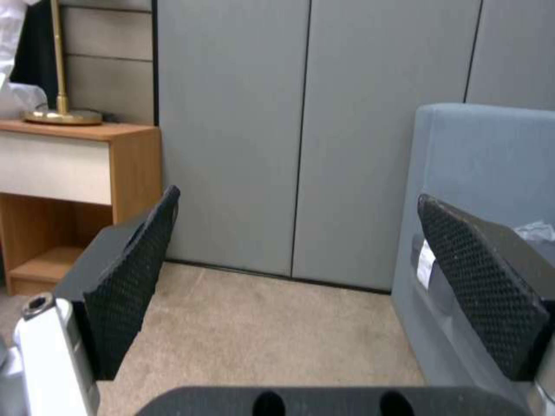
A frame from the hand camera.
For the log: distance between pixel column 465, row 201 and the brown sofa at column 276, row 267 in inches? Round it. no brown sofa in view
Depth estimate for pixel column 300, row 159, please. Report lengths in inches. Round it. 41 inches
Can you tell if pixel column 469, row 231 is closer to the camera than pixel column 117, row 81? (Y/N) Y
